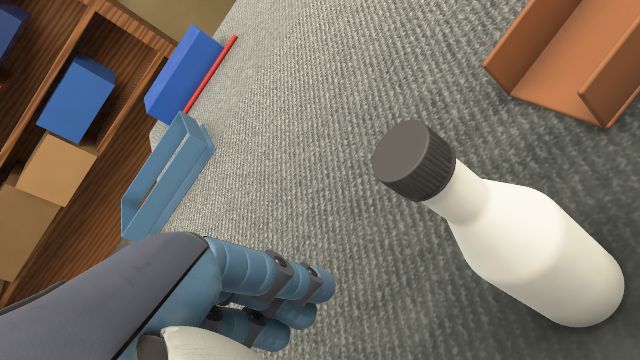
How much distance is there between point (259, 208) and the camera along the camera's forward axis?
0.77 metres

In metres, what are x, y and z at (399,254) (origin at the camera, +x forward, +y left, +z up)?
(0.484, -0.087, -0.082)

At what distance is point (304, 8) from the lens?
103.8 centimetres

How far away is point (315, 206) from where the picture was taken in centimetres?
64.3

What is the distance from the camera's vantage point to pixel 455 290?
414 mm

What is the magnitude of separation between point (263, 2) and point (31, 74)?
9.156ft

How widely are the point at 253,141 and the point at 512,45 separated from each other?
579mm

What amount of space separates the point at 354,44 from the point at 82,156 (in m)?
2.95

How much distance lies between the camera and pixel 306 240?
2.042ft

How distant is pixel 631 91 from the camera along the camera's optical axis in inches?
14.39

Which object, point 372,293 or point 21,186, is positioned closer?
point 372,293

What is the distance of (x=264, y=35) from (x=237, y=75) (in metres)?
0.13

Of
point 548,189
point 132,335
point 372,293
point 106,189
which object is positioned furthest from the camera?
point 106,189

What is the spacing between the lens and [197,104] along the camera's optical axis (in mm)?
1346

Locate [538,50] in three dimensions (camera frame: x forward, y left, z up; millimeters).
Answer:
(453, -224, 133)

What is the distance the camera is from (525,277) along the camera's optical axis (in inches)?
10.18

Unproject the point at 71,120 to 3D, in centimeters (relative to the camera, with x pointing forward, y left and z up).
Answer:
(303.7, 170.9, 40.9)

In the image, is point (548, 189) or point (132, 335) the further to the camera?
point (548, 189)

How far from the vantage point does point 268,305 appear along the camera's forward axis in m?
0.17

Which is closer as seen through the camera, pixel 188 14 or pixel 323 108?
pixel 323 108

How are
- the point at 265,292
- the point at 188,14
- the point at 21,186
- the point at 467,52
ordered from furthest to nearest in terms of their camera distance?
the point at 188,14, the point at 21,186, the point at 467,52, the point at 265,292

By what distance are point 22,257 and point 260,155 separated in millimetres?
3321

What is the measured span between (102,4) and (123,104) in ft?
2.28
